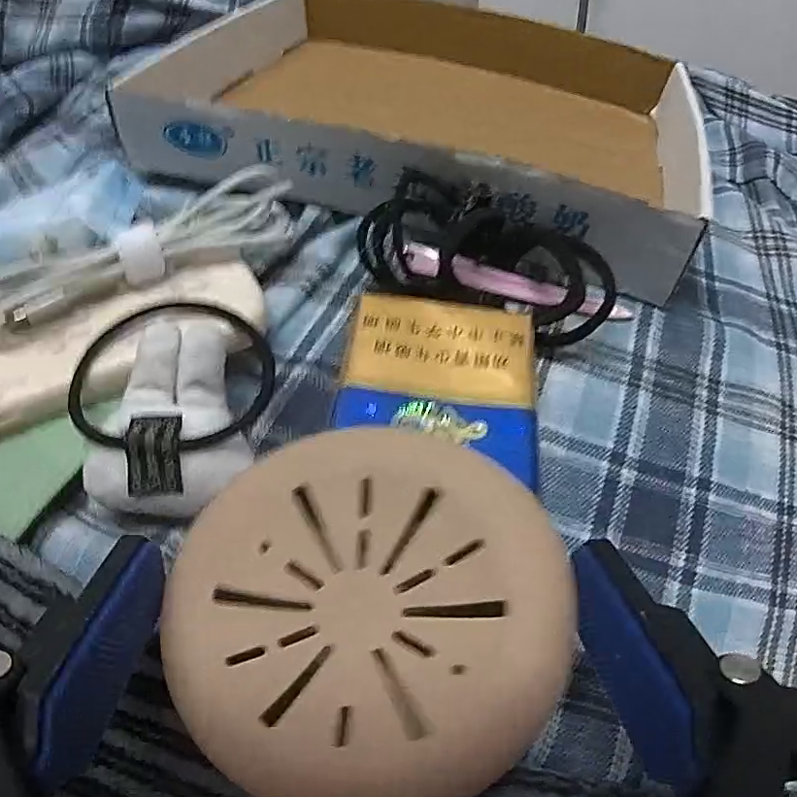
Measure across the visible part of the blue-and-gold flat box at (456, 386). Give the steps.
Actual size ~ 5.2 cm
Edges: (344, 362), (535, 404)
Size in pixels = sqrt((535 - 344)**2 + (404 - 362)**2) = 196 px
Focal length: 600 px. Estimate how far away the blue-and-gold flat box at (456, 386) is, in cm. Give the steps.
Depth = focal length * actual size / size in pixels = 600 * 5.2 / 196 = 15.9 cm
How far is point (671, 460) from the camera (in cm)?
16.1
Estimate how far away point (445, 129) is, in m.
0.273
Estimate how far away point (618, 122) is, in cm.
28.7
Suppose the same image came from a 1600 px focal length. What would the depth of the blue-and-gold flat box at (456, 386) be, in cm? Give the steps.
Depth = focal length * actual size / size in pixels = 1600 * 5.2 / 196 = 42.4 cm
